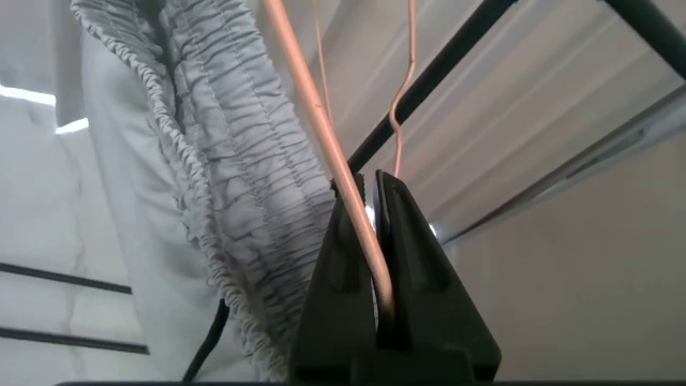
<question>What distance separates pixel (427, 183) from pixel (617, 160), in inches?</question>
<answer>23.0 inches</answer>
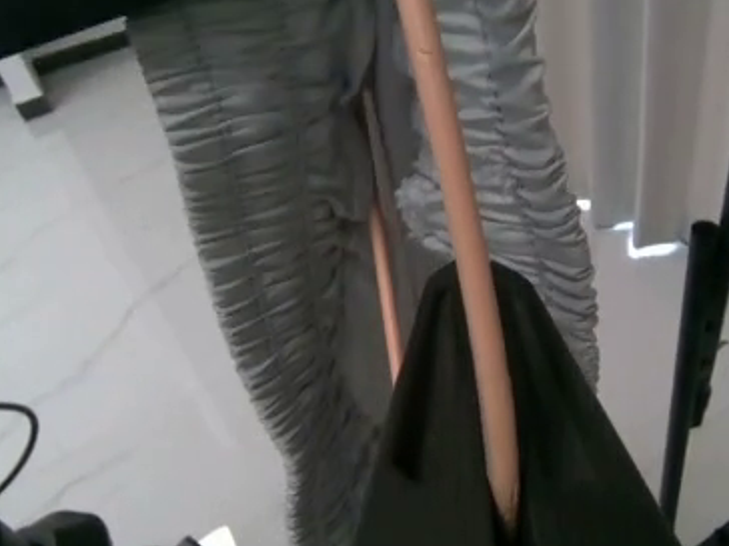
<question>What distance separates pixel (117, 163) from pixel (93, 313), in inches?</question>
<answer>34.6 inches</answer>
